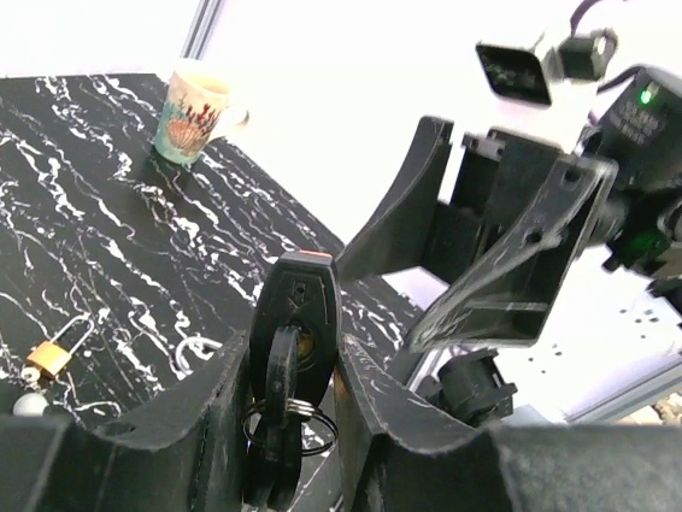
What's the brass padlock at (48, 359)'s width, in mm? Roughly 29 mm
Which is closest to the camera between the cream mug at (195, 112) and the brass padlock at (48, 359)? The brass padlock
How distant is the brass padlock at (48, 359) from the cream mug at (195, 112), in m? Roughly 0.42 m
